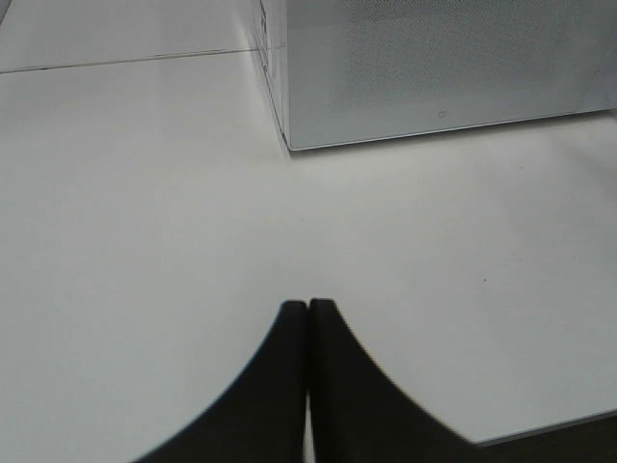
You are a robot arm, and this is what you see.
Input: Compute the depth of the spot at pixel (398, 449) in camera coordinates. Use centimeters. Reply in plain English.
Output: It's roughly 6.1 cm from the lens.
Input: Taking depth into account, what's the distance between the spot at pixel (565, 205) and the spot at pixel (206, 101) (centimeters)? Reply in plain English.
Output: Looks like 41.0 cm.
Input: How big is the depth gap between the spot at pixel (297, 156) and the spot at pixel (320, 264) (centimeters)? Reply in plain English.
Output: Roughly 9.4 cm.
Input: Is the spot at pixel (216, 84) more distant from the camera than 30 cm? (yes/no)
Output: Yes
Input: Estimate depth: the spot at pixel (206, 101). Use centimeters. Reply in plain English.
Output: Estimated at 57.9 cm.
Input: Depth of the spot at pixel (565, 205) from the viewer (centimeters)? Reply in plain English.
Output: Roughly 46.7 cm.
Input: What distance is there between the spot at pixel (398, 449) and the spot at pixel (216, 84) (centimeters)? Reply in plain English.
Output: It's about 58.9 cm.
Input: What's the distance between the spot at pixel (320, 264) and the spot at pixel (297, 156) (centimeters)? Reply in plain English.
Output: Best guess: 14.4 cm.
